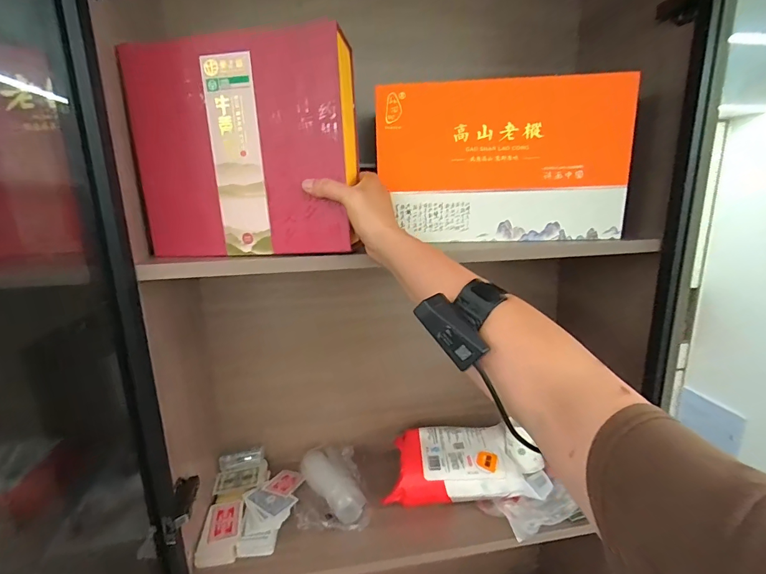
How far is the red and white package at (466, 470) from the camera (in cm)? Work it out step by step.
Endpoints: (382, 499), (551, 491)
Physical size ≈ 31.9 cm
Size in pixels = √((551 − 382)² + (499 − 491)²) = 169 px
Focal length ≈ 390 px
Distance = focal length × physical size / size in pixels = 390 × 31.9 / 169 = 73.6 cm
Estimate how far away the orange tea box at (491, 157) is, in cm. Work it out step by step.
Endpoints: (377, 163), (632, 155)
Physical size ≈ 37.5 cm
Size in pixels = √((632 − 377)² + (163 − 155)²) = 255 px
Distance = focal length × physical size / size in pixels = 390 × 37.5 / 255 = 57.4 cm
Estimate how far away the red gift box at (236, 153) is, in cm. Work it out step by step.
Endpoints: (131, 139), (358, 139)
Physical size ≈ 28.7 cm
Size in pixels = 358 − 131 = 227 px
Distance = focal length × physical size / size in pixels = 390 × 28.7 / 227 = 49.3 cm
